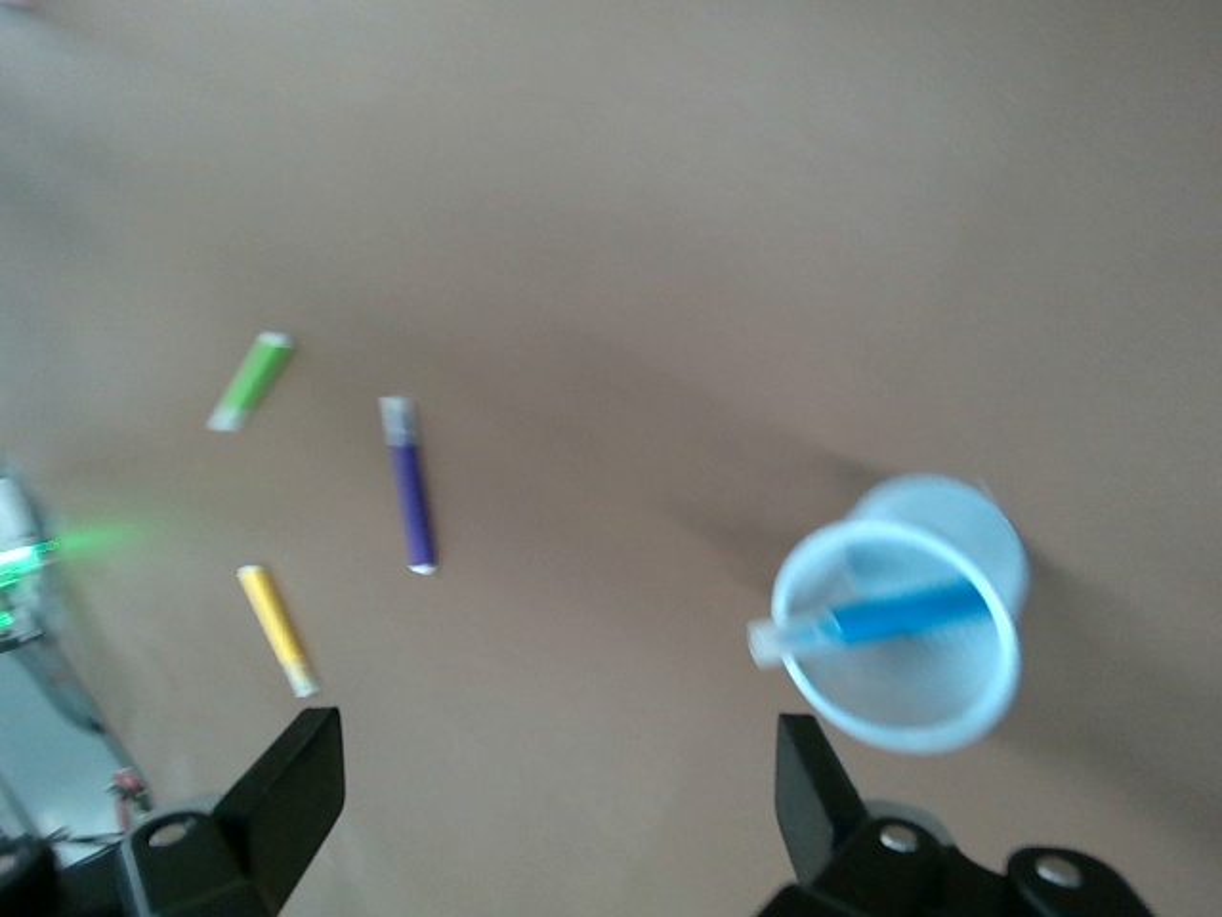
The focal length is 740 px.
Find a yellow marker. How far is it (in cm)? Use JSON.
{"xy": [256, 581], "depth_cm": 68.9}
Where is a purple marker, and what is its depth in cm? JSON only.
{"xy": [401, 428], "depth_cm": 53.7}
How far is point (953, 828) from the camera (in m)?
0.38
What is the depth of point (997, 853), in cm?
36.6
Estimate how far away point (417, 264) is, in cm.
50.8
